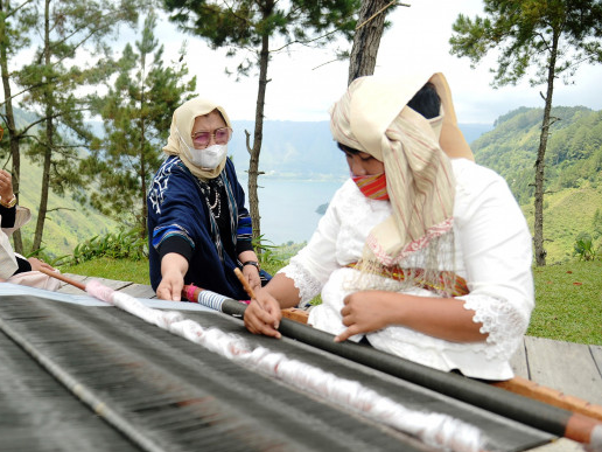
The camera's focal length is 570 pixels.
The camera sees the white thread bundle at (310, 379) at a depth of 3.8 ft.
